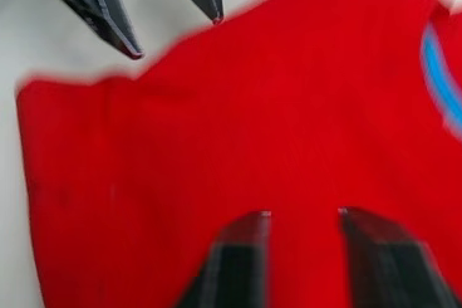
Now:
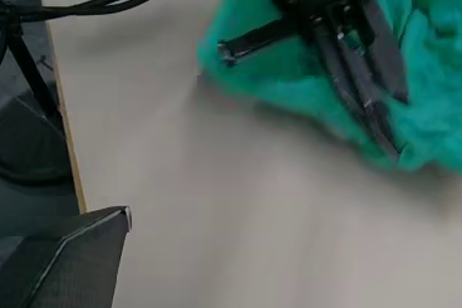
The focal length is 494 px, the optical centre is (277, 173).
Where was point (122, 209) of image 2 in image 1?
on the gripper
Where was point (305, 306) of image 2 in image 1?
hidden
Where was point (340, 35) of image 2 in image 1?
moved
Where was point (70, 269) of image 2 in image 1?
on the gripper
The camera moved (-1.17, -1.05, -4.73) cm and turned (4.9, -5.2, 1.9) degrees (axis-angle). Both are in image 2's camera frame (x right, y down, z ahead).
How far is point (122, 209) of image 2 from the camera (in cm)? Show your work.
Match in image 1: it moves with the camera, so can't triangulate
Depth by eye ≈ 10.6 cm
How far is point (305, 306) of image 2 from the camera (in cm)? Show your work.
Match in image 1: hidden, so can't triangulate
Depth by eye ≈ 21.5 cm
